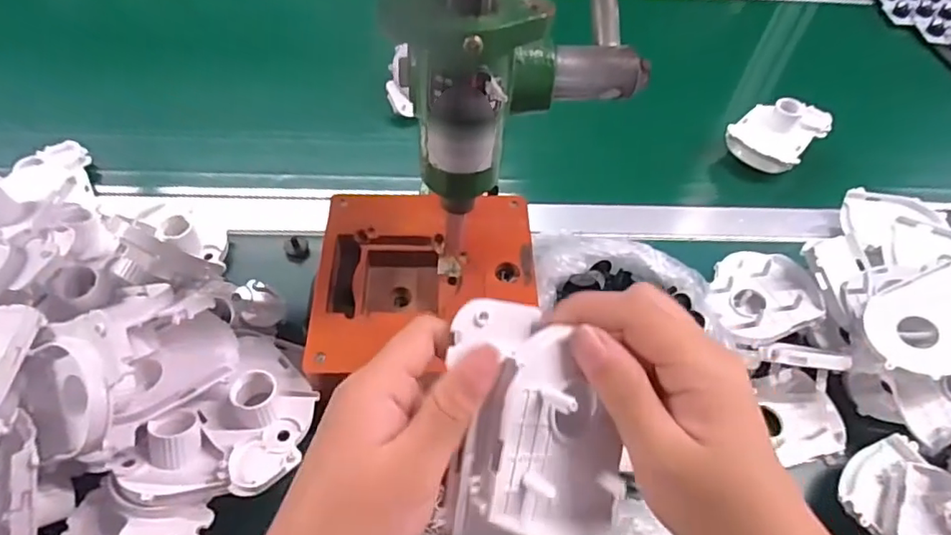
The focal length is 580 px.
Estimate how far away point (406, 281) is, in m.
0.396
